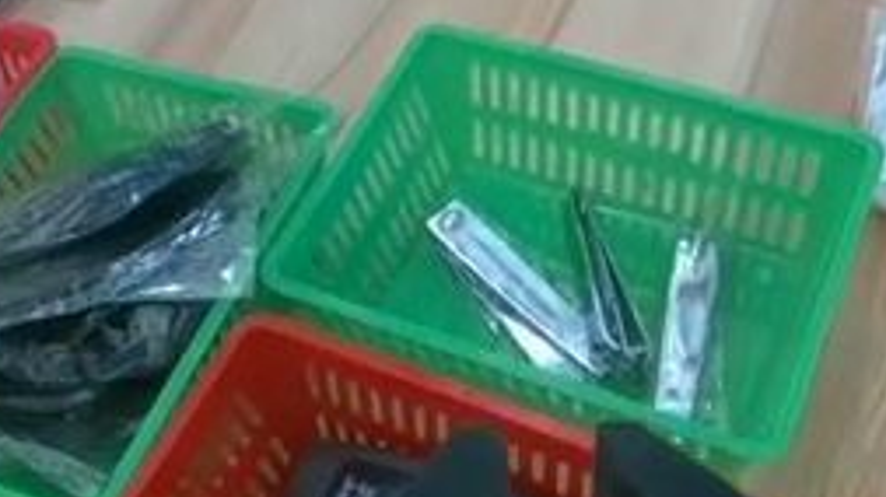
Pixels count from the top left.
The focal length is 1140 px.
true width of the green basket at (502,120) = 152 millimetres
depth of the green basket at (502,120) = 388 millimetres
